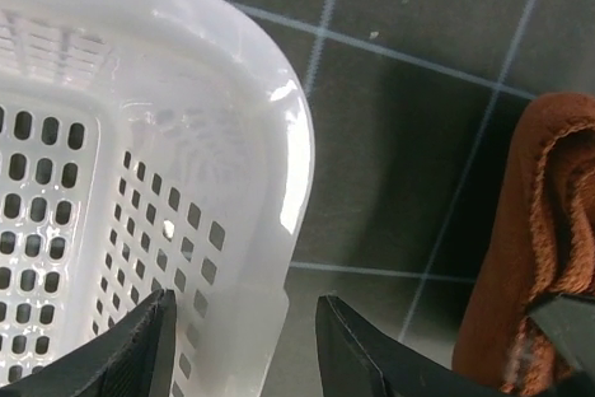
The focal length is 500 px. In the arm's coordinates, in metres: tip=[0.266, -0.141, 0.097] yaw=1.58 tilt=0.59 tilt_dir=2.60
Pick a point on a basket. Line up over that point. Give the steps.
Basket: at (82, 136)
Where the gripper would land: (188, 225)
Offset right in the picture ≈ -0.040 m
Offset up in the picture ≈ 0.040 m
Picture right, in the arm's axes = (cos(yaw), sin(yaw)) = (cos(1.58), sin(1.58)) = (-0.009, 1.000)
Picture up, in the arm's axes = (-sin(yaw), cos(yaw)) = (-1.000, -0.009)
Move = offset right × picture right + offset up × picture up = -0.040 × (-0.009, 1.000) + 0.040 × (-1.000, -0.009) = (-0.040, -0.040) m
Target = tip + move = (0.266, -0.141) + (-0.040, -0.040) = (0.226, -0.181) m
Distance to move = √((-0.040)² + (-0.040)²) = 0.057 m
Lined up before moving (within 0.02 m)? 0.057 ≥ 0.02, so no
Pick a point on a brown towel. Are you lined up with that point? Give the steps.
Brown towel: at (579, 200)
Where the gripper would land: (188, 225)
Offset right in the picture ≈ 0.104 m
Offset up in the picture ≈ 0.028 m
Picture right, in the arm's axes = (cos(yaw), sin(yaw)) = (cos(1.58), sin(1.58)) = (-0.009, 1.000)
Picture up, in the arm's axes = (-sin(yaw), cos(yaw)) = (-1.000, -0.009)
Move = offset right × picture right + offset up × picture up = 0.104 × (-0.009, 1.000) + 0.028 × (-1.000, -0.009) = (-0.029, 0.104) m
Target = tip + move = (0.266, -0.141) + (-0.029, 0.104) = (0.237, -0.037) m
Distance to move = √((-0.029)² + 0.104²) = 0.108 m
Lined up (within 0.02 m)? 0.108 ≥ 0.02, so no
